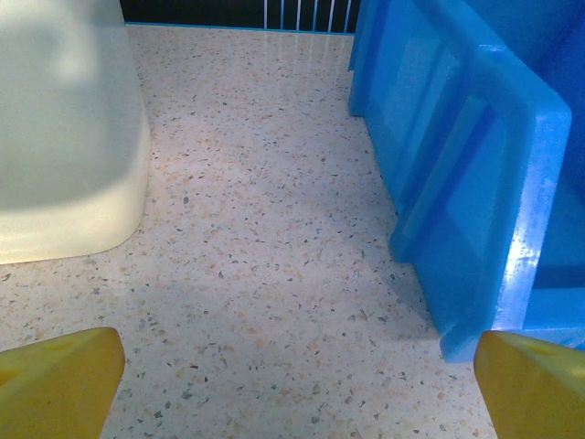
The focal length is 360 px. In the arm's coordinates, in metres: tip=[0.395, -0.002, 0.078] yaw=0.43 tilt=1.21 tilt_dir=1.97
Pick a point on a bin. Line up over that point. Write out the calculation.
Bin: pixel (475, 183)
Going straight down, the gripper lands at: (283, 414)
Error right in the picture: about 0.063 m
Error up in the picture: about 0.058 m
Picture right, in the arm's axes = (cos(yaw), sin(yaw)) = (cos(0.43), sin(0.43)) = (0.909, 0.417)
Picture up, in the arm's axes = (-sin(yaw), cos(yaw)) = (-0.417, 0.909)
Move = error right * picture right + error up * picture up = 0.063 * (0.909, 0.417) + 0.058 * (-0.417, 0.909) = (0.033, 0.079) m
Target = tip + move = (0.395, -0.002) + (0.033, 0.079) = (0.428, 0.077) m
Distance to move = sqrt(0.033^2 + 0.079^2) = 0.086 m
Lined up before the move (within 0.02 m)? 0.086 >= 0.02, so no
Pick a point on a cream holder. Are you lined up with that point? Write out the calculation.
Cream holder: pixel (64, 137)
Going straight down, the gripper lands at: (283, 414)
Error right in the picture: about -0.092 m
Error up in the picture: about 0.076 m
Picture right, in the arm's axes = (cos(yaw), sin(yaw)) = (cos(0.43), sin(0.43)) = (0.909, 0.417)
Picture up, in the arm's axes = (-sin(yaw), cos(yaw)) = (-0.417, 0.909)
Move = error right * picture right + error up * picture up = -0.092 * (0.909, 0.417) + 0.076 * (-0.417, 0.909) = (-0.115, 0.031) m
Target = tip + move = (0.395, -0.002) + (-0.115, 0.031) = (0.280, 0.029) m
Distance to move = sqrt((-0.115)^2 + 0.031^2) = 0.119 m
Lined up (within 0.02 m)? 0.119 >= 0.02, so no
